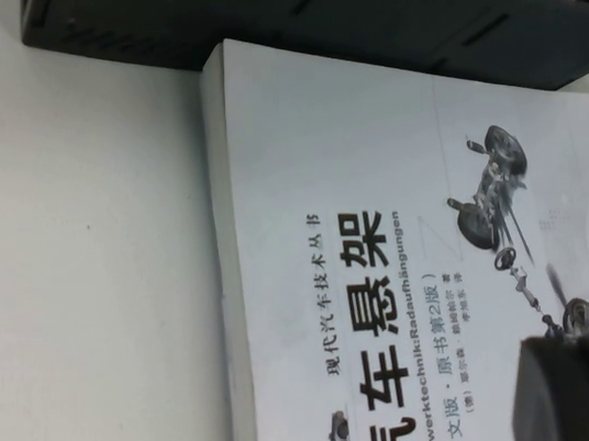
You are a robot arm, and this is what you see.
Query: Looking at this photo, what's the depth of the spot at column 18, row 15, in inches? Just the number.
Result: 11.2
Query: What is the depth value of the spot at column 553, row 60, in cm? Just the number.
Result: 33.8
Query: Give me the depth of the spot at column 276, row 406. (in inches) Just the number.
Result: 10.0
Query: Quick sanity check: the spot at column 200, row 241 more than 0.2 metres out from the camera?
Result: yes
